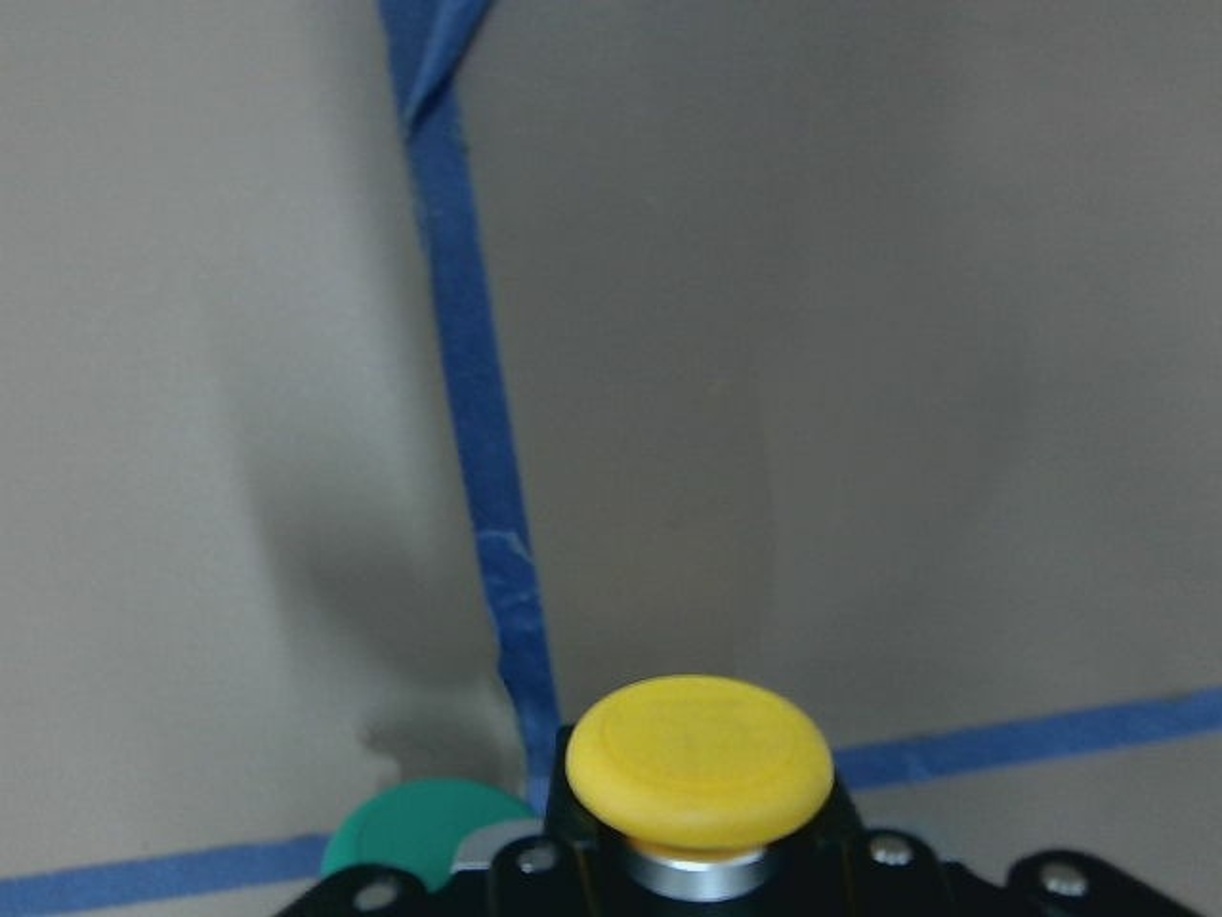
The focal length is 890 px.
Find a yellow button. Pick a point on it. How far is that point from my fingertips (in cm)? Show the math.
Where the fingertips would meet: pixel (685, 779), depth ≈ 16.0 cm
Yellow button: pixel (707, 765), depth ≈ 13.2 cm
Ahead = object depth − fingertip depth = 13.2 − 16.0 = -2.8 cm
Right of the fingertips ≈ 0.1 cm
Down from the fingertips ≈ -1.2 cm
Straight-line distance = √(ahead² + right² + down²) = √((-2.8)² + 0.1² + (-1.2)²) = 3.0 cm
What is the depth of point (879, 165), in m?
0.169
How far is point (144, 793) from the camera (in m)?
0.192
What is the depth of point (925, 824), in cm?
20.2
